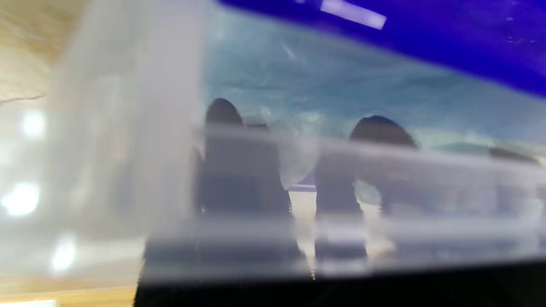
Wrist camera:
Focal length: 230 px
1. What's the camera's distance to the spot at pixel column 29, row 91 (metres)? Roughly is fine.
0.13 m or so.
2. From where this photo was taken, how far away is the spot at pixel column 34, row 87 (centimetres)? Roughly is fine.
Close to 13 cm.
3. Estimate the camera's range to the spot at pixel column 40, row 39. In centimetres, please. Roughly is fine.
9 cm, roughly.
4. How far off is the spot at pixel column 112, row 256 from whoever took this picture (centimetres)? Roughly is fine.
Looks like 28 cm.
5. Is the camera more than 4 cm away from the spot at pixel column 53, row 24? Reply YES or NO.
YES
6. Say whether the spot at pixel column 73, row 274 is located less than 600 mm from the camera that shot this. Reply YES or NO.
YES
